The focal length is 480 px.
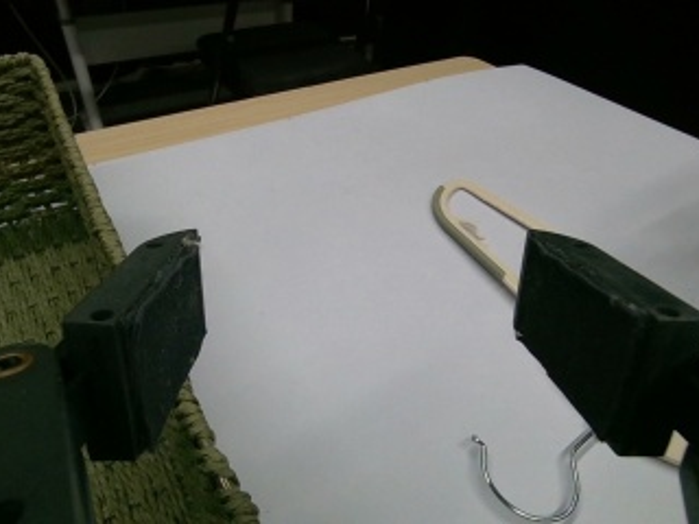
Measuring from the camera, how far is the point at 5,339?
0.861 feet

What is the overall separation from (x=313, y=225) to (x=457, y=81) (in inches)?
14.58

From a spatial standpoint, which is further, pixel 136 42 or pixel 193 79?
pixel 193 79

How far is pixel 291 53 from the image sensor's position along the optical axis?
120.6 centimetres

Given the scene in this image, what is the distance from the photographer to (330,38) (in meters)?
1.316

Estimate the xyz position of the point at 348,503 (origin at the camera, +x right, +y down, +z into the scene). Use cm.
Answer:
(-0.1, 11.5, 22.5)

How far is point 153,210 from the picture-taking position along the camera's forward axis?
0.371 metres

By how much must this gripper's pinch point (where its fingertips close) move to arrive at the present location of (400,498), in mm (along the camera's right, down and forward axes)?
(19, 113, 117)

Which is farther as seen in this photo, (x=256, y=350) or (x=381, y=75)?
(x=381, y=75)

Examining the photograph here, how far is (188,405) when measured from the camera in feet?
0.369

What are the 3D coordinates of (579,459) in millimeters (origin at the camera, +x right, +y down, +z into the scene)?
(122, 105, 255)

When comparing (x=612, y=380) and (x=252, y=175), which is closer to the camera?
(x=612, y=380)

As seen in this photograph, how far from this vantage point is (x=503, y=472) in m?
0.245

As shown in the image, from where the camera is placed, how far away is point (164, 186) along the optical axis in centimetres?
39.5

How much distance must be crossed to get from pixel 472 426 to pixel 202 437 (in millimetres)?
186

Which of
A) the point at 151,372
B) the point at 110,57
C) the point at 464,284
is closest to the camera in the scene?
the point at 151,372

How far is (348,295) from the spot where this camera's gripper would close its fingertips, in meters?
0.213

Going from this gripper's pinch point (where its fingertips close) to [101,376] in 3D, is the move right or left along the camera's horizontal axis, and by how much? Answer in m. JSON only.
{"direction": "left", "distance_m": 0.043}

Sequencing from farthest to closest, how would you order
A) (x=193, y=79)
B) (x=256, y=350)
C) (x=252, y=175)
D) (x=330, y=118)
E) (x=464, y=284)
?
(x=193, y=79), (x=330, y=118), (x=252, y=175), (x=464, y=284), (x=256, y=350)

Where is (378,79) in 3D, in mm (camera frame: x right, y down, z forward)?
(39, -244, 636)

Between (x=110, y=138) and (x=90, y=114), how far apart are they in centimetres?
128.3

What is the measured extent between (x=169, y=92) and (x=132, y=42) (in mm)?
434

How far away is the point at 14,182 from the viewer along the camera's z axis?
314 millimetres

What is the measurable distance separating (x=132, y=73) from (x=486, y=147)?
6.324 ft

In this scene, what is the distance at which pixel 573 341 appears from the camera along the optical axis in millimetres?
88

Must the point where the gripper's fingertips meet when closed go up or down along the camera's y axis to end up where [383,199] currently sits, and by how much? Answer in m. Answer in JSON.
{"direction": "up", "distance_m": 0.056}

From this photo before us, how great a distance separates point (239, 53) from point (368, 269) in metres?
1.022
